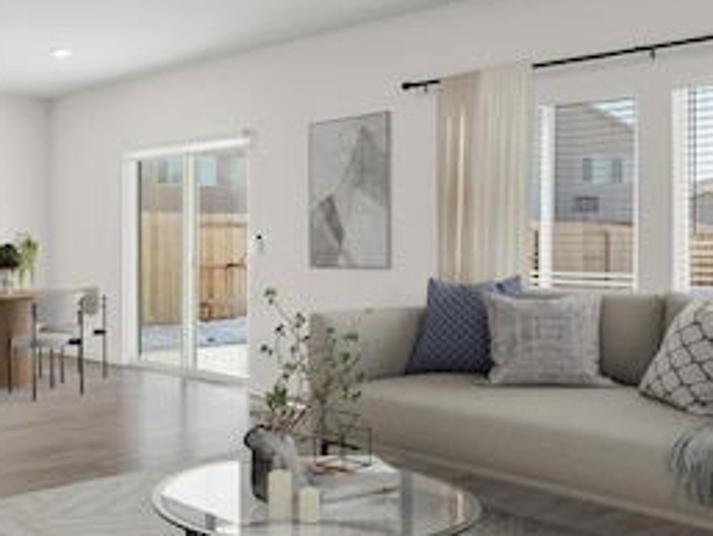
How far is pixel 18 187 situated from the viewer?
366 inches

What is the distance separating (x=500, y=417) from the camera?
394 centimetres

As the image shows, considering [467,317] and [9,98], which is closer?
[467,317]

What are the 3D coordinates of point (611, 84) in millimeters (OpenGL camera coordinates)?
(1351, 994, -5483)

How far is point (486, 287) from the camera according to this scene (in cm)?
500

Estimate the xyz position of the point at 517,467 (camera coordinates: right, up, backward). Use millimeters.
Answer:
(615, -792, -3888)

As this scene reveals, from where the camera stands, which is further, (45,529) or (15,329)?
(15,329)

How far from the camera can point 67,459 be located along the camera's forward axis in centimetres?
494

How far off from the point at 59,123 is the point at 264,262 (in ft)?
11.2

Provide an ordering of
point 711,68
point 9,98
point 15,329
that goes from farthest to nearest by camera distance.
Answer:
point 9,98 → point 15,329 → point 711,68

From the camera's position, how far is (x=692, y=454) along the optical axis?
3.40 m

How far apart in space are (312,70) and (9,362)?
10.8 ft

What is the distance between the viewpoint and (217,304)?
819 cm

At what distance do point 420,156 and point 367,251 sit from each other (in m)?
0.76

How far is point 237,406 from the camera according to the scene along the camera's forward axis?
22.5 feet

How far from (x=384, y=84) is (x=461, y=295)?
2.19 metres

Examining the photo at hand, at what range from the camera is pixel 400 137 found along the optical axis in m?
6.45

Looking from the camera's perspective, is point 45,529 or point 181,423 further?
point 181,423

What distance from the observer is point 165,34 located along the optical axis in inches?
271

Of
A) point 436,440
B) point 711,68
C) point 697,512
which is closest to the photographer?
point 697,512

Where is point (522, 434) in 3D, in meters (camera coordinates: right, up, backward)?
(0.63, -0.65, -3.85)

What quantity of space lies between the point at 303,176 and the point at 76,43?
201cm

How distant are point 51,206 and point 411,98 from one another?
15.6 ft
